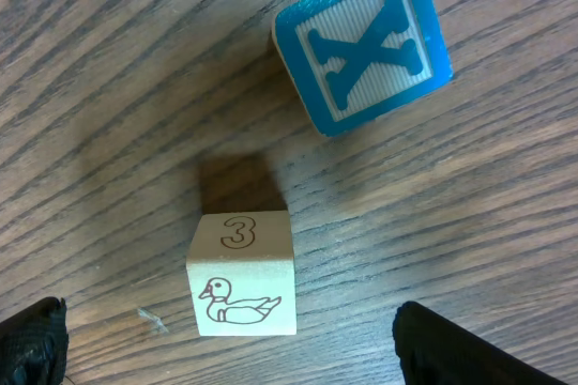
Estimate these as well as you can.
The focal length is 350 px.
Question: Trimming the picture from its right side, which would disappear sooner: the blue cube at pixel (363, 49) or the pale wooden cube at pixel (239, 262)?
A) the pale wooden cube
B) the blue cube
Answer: B

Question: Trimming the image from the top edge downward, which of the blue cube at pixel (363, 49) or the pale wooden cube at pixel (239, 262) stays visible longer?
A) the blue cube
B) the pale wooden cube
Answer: B

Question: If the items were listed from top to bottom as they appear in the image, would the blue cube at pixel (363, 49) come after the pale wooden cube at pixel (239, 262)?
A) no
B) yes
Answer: A

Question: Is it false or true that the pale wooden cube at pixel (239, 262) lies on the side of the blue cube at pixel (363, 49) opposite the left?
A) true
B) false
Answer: B

